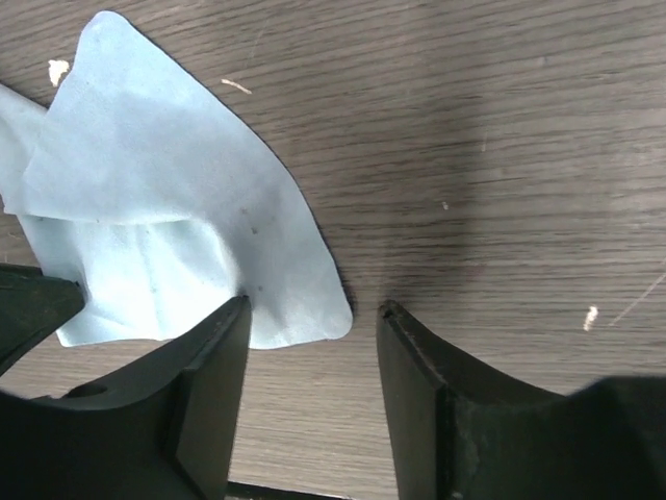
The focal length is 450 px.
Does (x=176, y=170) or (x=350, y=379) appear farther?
(x=350, y=379)

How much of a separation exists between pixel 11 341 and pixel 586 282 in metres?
0.19

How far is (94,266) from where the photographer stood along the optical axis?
17.0 centimetres

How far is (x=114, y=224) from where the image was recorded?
15.5 centimetres

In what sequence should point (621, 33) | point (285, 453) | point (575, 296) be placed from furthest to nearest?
point (285, 453), point (575, 296), point (621, 33)

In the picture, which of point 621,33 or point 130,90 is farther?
point 130,90

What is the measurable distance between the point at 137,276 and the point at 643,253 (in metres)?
0.16

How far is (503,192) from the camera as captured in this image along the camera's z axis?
4.90 inches

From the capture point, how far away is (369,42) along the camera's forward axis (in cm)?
11.7

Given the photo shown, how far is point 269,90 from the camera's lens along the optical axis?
0.13m

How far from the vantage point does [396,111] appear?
0.403ft

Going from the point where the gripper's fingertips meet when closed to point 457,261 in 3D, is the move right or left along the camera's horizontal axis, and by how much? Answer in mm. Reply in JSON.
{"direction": "right", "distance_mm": 45}

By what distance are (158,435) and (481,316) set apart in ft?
0.35

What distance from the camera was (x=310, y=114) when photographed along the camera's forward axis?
0.13 meters

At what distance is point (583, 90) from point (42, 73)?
0.535ft

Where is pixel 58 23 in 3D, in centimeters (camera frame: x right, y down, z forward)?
(-8.6, -7.1, 13.8)

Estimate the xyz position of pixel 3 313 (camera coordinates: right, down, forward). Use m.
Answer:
(-0.113, 0.022, 0.149)

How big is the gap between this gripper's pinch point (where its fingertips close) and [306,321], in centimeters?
1.4

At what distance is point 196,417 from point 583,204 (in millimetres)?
108

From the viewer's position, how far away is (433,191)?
0.424ft

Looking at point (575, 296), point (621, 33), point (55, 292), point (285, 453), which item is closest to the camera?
point (621, 33)

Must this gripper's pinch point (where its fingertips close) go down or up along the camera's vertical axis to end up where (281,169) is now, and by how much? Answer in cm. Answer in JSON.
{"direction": "up", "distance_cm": 4.5}

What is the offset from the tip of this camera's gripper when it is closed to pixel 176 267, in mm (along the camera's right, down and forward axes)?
(-48, -14, 10)

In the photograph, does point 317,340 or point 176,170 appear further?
point 317,340

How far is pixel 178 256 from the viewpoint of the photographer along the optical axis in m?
0.16

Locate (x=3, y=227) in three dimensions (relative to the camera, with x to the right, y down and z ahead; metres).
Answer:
(-0.139, -0.009, 0.183)

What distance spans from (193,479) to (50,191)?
119 mm
